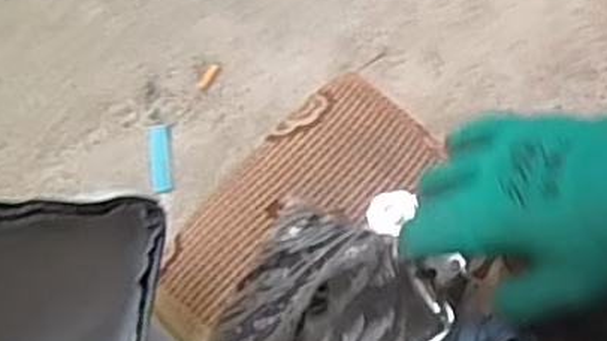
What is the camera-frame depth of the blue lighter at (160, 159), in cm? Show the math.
Edges: (158, 123), (161, 194)
Physical span parallel to the image plane ≈ 8.5 cm
Span in the image = √((161 − 158)² + (194 − 123)²) = 71 px
Focal length ≈ 850 px
Distance from the camera = focal length × physical span ÷ span in the image = 850 × 8.5 ÷ 71 = 101.8 cm
